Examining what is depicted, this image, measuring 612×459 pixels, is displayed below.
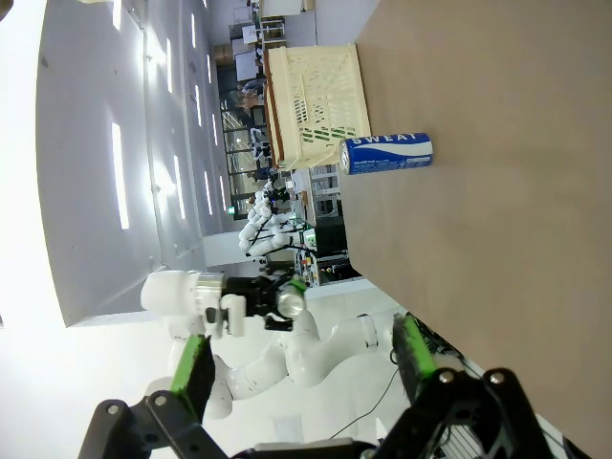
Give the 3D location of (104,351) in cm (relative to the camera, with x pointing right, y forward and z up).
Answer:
(-129.6, 185.2, -74.8)

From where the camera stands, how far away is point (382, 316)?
37.59 inches

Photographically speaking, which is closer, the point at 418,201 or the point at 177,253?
the point at 418,201

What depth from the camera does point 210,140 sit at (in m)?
5.723

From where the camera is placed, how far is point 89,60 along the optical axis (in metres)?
2.333

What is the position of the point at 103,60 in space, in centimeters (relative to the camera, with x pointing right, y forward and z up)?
(-196.3, 260.6, 169.4)

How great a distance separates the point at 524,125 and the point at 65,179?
2667 mm

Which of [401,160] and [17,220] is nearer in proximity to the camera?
[401,160]

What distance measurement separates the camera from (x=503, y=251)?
34.4 centimetres

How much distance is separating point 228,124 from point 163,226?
8.478 ft

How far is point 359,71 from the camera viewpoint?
69.3cm

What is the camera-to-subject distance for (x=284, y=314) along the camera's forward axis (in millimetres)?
658

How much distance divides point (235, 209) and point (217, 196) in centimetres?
40.2

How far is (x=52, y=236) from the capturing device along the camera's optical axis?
1838 mm

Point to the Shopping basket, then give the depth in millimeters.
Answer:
[321, 109], 697 millimeters

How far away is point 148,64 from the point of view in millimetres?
3854

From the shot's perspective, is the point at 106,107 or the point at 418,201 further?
the point at 106,107

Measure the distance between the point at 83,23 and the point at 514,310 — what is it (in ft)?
11.324
